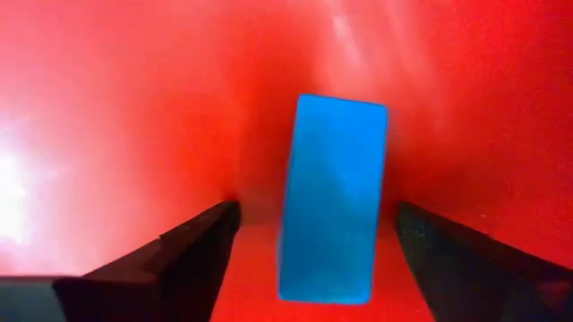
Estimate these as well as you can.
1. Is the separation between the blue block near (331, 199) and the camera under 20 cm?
yes
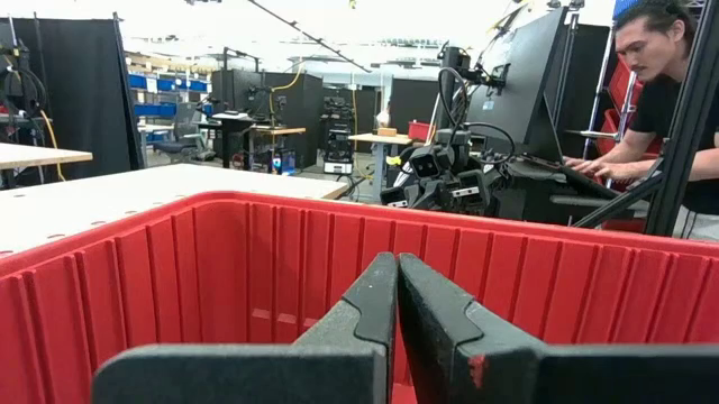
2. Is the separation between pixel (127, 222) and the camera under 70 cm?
yes
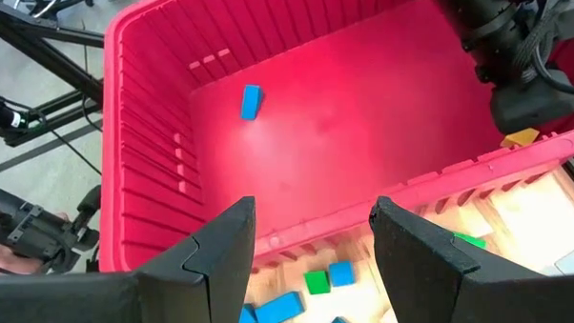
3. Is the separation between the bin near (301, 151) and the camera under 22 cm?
no
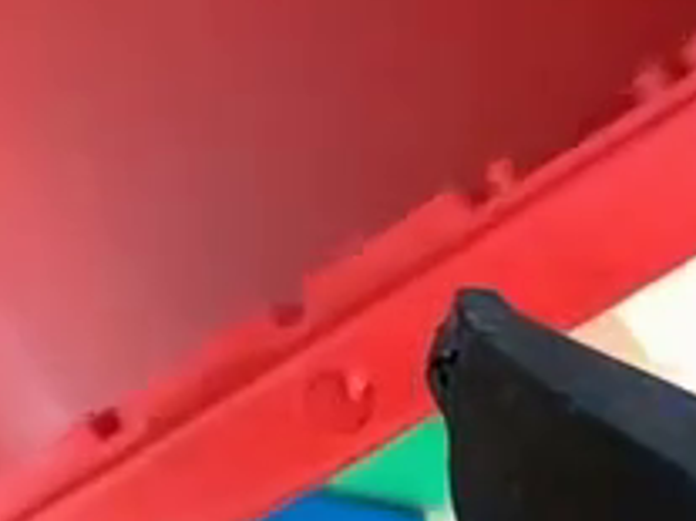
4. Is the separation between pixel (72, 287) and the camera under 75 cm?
yes
